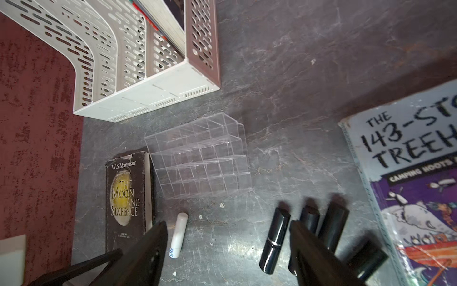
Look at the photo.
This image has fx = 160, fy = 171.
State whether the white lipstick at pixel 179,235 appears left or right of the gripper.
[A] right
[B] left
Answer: B
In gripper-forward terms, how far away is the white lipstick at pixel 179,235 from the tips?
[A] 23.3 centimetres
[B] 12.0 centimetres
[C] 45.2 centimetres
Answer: B
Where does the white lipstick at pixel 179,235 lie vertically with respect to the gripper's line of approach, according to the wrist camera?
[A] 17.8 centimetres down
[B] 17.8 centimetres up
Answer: A
